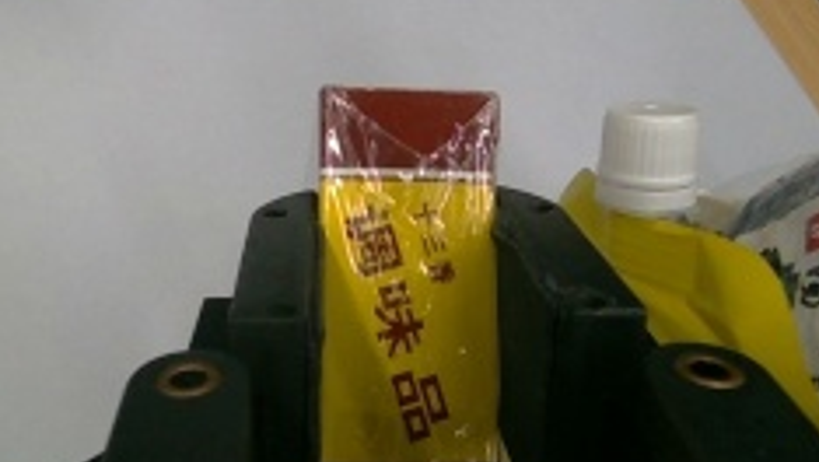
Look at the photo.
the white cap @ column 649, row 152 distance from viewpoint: 15.6 centimeters.
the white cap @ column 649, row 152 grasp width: 1.9 centimeters.
